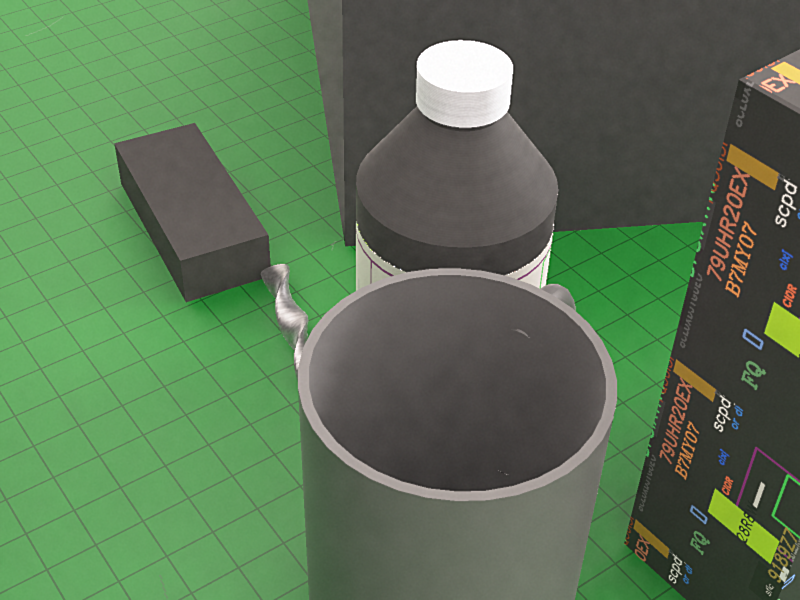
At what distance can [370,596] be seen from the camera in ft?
1.14

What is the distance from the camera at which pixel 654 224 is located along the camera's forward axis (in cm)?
56.1

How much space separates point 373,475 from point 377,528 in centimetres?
2.0

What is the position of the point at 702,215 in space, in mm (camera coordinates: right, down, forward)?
(140, -39, 562)

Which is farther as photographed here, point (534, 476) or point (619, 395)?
point (619, 395)

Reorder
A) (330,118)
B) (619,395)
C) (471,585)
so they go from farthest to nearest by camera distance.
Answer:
(330,118) > (619,395) > (471,585)

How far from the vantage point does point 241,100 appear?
0.63m

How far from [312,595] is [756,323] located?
164mm

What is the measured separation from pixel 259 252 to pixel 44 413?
0.11 m

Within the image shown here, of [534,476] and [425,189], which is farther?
[534,476]

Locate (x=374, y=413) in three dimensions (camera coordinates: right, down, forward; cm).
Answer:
(-0.8, 3.8, 40.1)

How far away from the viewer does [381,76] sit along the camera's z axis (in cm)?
48.7

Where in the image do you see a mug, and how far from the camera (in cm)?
(452, 423), 41.5 cm

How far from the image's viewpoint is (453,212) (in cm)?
38.4

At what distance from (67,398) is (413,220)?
17.3cm

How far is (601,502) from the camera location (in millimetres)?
443

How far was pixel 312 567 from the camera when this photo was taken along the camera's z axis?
0.37 meters

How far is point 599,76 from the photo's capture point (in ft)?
1.65
